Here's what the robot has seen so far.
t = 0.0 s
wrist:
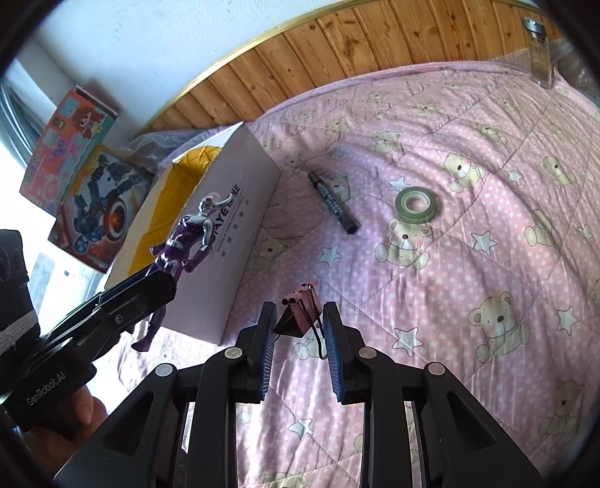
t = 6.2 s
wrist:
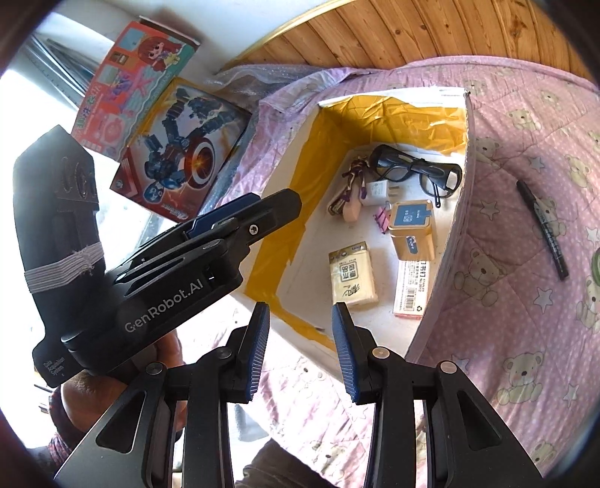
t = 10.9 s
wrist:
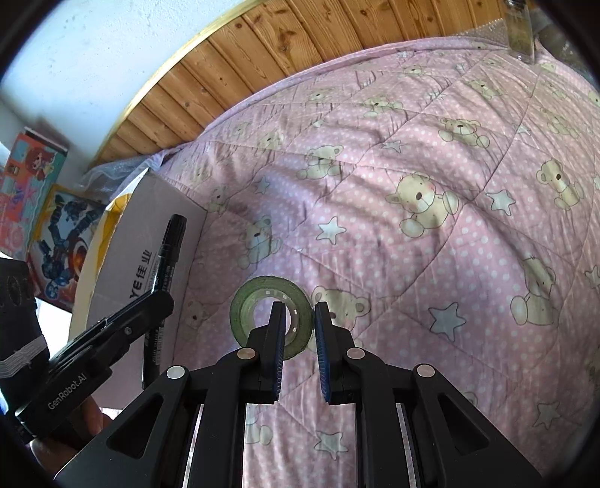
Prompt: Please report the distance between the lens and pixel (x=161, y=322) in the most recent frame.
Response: 129 millimeters

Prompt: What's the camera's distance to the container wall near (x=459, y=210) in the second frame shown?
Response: 132 millimeters

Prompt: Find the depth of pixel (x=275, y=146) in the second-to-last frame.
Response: 542 millimeters

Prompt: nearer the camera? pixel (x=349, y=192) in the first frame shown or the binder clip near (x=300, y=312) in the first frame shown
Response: The binder clip near (x=300, y=312) in the first frame shown

